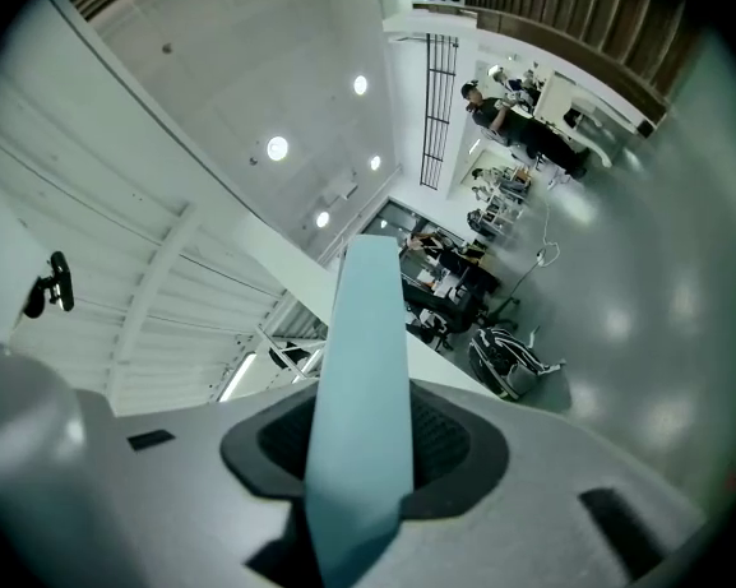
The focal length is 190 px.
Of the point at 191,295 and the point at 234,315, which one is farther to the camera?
the point at 234,315

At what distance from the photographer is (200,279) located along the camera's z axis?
66.55 inches

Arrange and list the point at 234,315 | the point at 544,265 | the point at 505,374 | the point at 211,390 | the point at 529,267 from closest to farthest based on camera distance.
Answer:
the point at 505,374
the point at 544,265
the point at 529,267
the point at 234,315
the point at 211,390

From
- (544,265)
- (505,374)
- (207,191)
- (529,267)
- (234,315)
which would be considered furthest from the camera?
(234,315)

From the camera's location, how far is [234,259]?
6.280 feet

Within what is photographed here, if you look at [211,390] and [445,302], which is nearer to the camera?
[445,302]

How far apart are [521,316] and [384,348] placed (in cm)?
192.8

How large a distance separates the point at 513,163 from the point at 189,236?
6672 millimetres

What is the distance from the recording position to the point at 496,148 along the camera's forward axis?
3857 millimetres

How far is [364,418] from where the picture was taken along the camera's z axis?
77 mm

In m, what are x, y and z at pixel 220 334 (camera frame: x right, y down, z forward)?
(-2.196, 0.632, 2.423)

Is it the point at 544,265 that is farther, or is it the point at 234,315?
the point at 234,315

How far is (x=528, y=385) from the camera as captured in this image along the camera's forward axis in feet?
2.62

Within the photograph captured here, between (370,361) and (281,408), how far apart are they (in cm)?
4.4

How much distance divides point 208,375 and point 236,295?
1825 mm

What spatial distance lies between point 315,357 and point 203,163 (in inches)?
67.62

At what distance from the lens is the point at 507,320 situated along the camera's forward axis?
1578 millimetres

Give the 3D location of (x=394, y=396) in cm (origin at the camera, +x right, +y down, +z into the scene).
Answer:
(1.2, 4.7, 8.3)

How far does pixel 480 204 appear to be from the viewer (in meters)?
4.38

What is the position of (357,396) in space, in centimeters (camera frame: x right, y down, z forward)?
(-0.4, 4.6, 8.1)

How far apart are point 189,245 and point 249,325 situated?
1833 millimetres

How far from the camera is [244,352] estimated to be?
2981 millimetres

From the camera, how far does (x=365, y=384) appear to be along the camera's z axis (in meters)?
0.08
